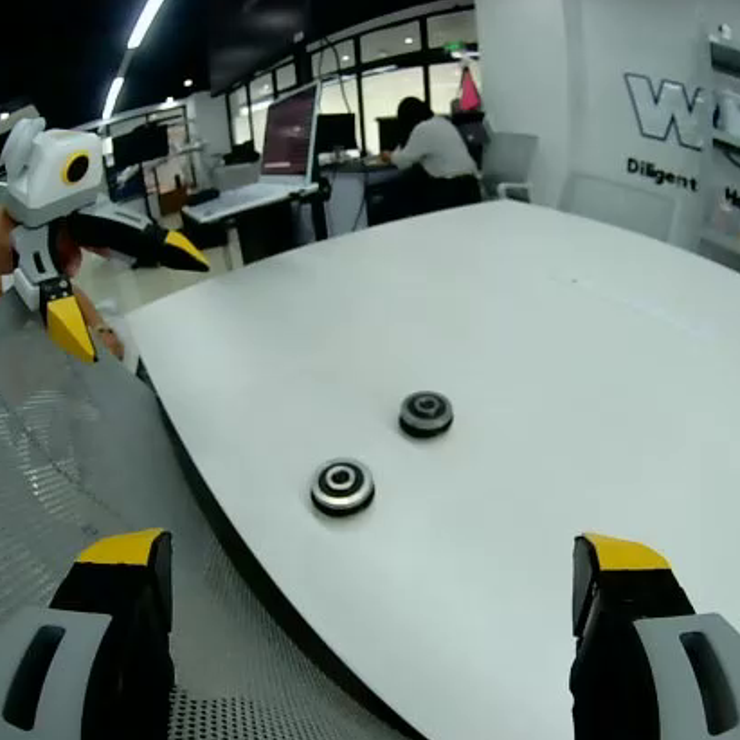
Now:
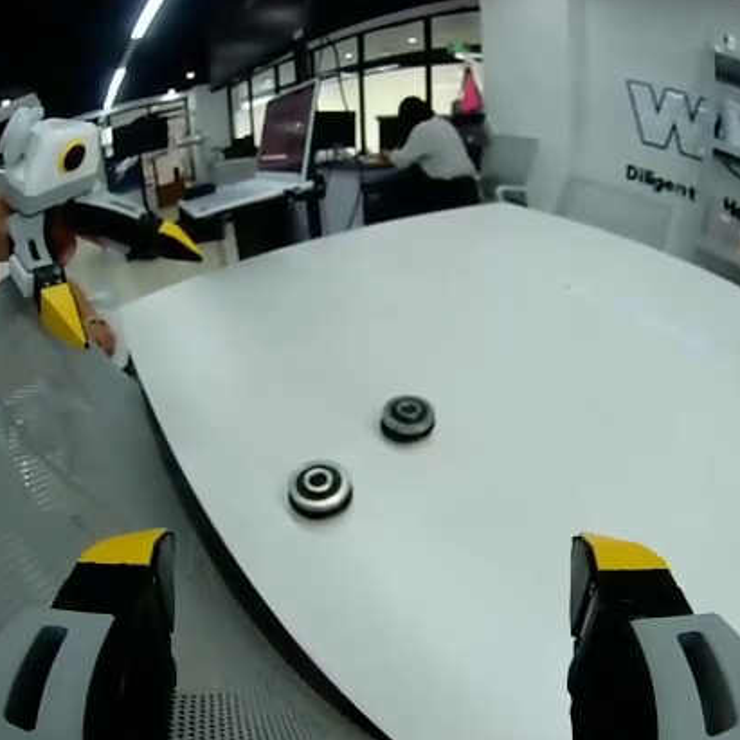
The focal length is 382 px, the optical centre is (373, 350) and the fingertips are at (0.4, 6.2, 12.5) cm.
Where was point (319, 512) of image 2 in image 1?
[341, 510]
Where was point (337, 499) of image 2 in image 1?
[359, 497]
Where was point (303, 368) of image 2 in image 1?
[317, 368]
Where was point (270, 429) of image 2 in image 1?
[288, 429]
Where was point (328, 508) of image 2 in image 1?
[350, 506]
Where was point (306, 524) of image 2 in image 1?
[329, 522]
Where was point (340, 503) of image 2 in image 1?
[362, 500]
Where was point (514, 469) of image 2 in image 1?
[530, 463]
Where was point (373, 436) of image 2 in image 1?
[392, 433]
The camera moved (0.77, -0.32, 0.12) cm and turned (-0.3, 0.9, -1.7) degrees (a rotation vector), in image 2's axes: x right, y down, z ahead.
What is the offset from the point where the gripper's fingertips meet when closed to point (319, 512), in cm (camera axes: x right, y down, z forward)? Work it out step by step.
Same point in image 1: (341, 510)
Lens distortion: too large to triangulate
Estimated depth ≈ 22.7 cm
Right of the camera ≈ -3.5 cm
Down from the camera ≈ 10.4 cm
From the fingertips = (right, down, depth) - fingertips = (-3.5, 10.4, 22.7) - (0.4, 6.2, 12.5) = (-3.9, 4.2, 10.2) cm
If I closed now, would that point be between the fingertips? no
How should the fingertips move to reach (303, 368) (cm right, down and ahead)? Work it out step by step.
Same point in image 1: (317, 368)
Lens distortion: small
Corrected for the turn = (317, 368) rotated by (0.3, -0.9, 1.7) degrees = (310, 364)
Disparity in x = 310 - 303 = 7 px, too small to triangulate
Estimated depth ≈ 38.1 cm
Right of the camera = (x - centre x) · depth / focal length = (303 - 373) · 38.1 / 382 = -7.0 cm
Down from the camera = (y - centre y) · depth / focal length = (368 - 350) · 38.1 / 382 = 1.8 cm
From the fingertips = (right, down, depth) - fingertips = (-7.0, 1.8, 38.1) - (0.4, 6.2, 12.5) = (-7.4, -4.4, 25.6) cm
If I closed now, would that point be between the fingertips? no
